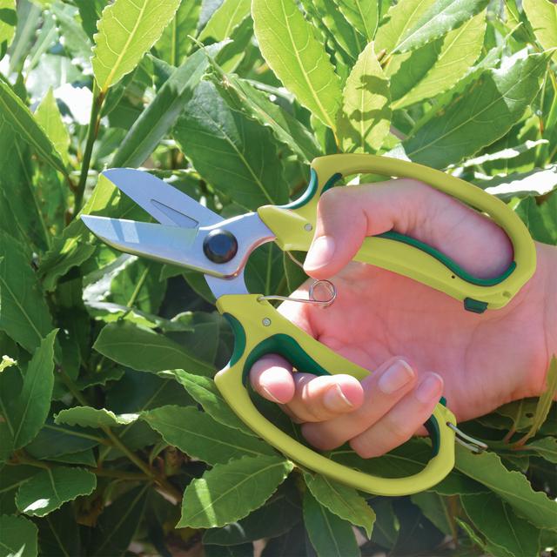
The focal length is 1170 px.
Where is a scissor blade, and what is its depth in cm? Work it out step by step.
Position in the image: (149, 240)
Opposite edges: (82, 220), (204, 257)
Span in pixels = sqrt((204 - 82)**2 + (257 - 220)**2) = 127 px
True span ~ 4.8 cm
Distance = focal length * true span / span in pixels = 1170 * 4.8 / 127 = 44.2 cm
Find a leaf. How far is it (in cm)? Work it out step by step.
Position in the image: (478, 112)
Opposite edges: (415, 161), (546, 60)
Span in pixels = sqrt((546 - 415)**2 + (161 - 60)**2) = 165 px
True span ~ 6.4 cm
Distance = focal length * true span / span in pixels = 1170 * 6.4 / 165 = 45.4 cm
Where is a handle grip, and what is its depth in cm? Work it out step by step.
Position in the image: (402, 245)
Opposite edges: (264, 206), (533, 271)
Span in pixels = sqrt((533 - 264)**2 + (271 - 206)**2) = 277 px
True span ~ 10.8 cm
Distance = focal length * true span / span in pixels = 1170 * 10.8 / 277 = 45.6 cm
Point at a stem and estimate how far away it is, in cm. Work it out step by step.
Position in the image: (89, 144)
Opposite edges: (75, 215), (96, 83)
Span in pixels = sqrt((96 - 75)**2 + (215 - 83)**2) = 134 px
True span ~ 5.5 cm
Distance = focal length * true span / span in pixels = 1170 * 5.5 / 134 = 48.0 cm
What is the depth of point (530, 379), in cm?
49.2
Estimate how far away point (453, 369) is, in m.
0.50
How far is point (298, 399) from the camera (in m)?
0.43
